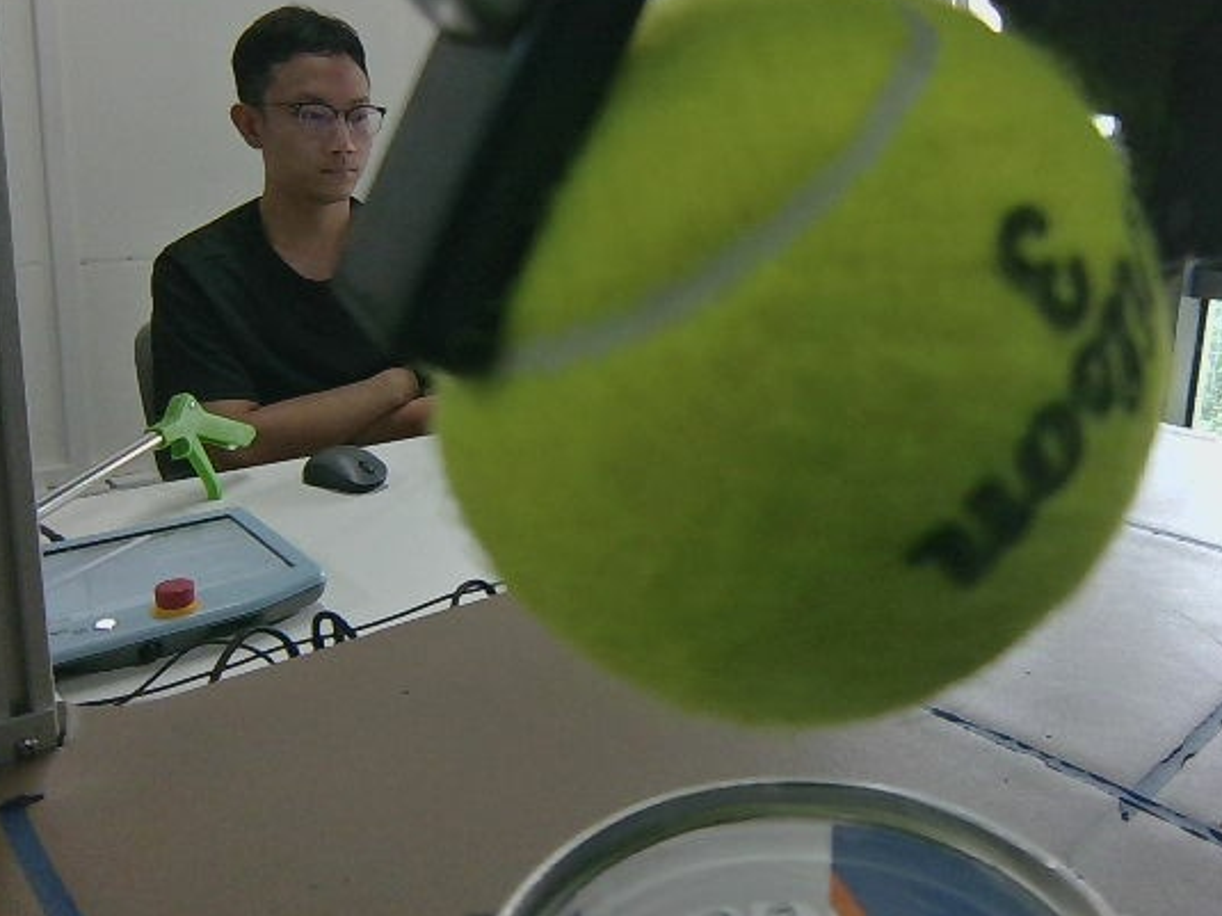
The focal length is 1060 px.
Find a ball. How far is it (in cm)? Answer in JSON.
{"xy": [807, 428], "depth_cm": 12.9}
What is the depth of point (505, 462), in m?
0.14
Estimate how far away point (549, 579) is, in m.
0.15
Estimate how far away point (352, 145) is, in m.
1.54
